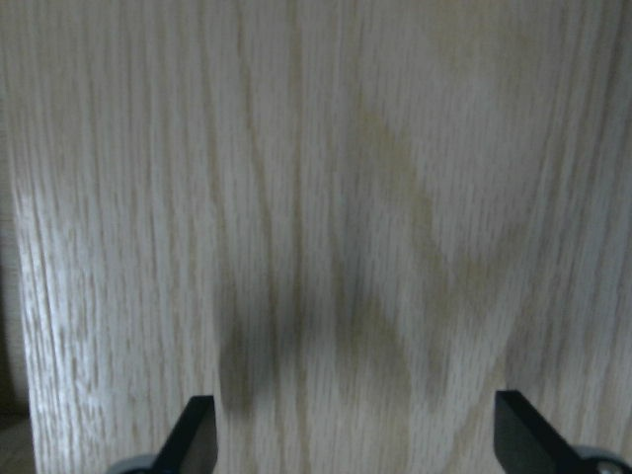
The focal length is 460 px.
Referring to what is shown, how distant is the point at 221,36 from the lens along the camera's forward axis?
14.9cm

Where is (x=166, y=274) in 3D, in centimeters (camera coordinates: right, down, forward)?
(-5.3, 1.2, 16.2)

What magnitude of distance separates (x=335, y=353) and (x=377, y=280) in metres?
0.03

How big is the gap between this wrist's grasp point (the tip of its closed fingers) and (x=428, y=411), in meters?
0.03

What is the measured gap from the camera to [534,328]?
0.549 feet

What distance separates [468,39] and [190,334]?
0.14 metres

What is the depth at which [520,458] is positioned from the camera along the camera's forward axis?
0.13 meters

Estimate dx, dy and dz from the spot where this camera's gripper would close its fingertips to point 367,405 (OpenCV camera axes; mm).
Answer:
(7, 4, 10)

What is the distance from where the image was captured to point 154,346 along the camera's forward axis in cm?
16.5

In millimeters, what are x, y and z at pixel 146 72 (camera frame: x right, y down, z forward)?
(-56, -55, 151)

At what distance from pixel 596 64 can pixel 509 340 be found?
3.93 inches

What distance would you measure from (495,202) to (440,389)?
0.234ft

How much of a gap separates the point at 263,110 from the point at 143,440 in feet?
0.42

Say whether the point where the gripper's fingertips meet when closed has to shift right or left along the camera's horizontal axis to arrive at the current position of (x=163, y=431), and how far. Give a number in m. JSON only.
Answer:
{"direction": "left", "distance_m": 0.069}

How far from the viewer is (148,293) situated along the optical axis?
0.16 meters

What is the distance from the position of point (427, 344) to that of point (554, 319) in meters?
0.05

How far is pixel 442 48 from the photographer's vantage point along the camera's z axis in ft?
0.50

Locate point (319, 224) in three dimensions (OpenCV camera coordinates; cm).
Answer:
(0.1, -0.5, 16.0)

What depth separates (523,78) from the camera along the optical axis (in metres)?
0.15

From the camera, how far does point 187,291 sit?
0.16m

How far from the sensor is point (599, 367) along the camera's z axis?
17.0 cm
